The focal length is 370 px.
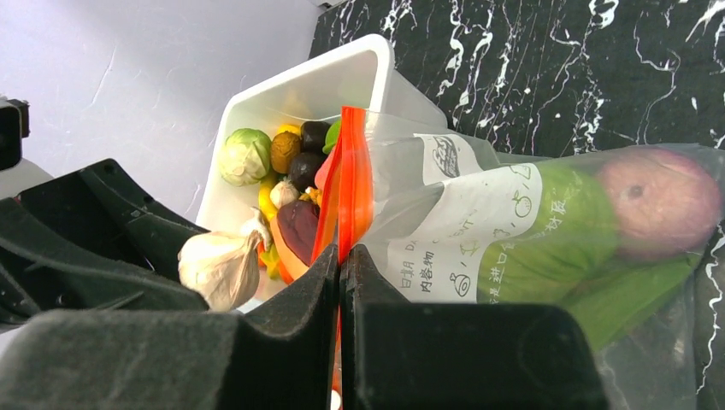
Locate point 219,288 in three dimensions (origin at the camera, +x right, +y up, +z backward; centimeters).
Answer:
(-7.9, -4.4, -20.3)

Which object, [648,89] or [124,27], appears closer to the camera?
[648,89]

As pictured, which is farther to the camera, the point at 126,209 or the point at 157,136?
the point at 157,136

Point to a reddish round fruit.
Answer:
[658, 201]

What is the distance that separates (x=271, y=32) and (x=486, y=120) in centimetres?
54.2

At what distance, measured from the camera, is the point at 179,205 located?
0.684 metres

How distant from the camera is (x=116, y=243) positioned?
0.810ft

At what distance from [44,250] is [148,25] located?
1.909 ft

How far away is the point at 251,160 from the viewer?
1.904ft

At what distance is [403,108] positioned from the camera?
38.0 cm

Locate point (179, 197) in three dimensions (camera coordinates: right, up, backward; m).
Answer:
(-0.338, 0.020, -0.683)

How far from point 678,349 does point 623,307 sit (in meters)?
0.041

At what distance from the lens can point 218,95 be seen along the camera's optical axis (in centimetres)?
70.9

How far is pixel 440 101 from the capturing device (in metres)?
0.482

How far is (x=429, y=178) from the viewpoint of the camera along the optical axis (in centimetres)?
17.5

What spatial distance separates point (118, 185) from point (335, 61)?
0.267 metres

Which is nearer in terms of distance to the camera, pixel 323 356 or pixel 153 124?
pixel 323 356

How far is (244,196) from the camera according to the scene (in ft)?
2.168
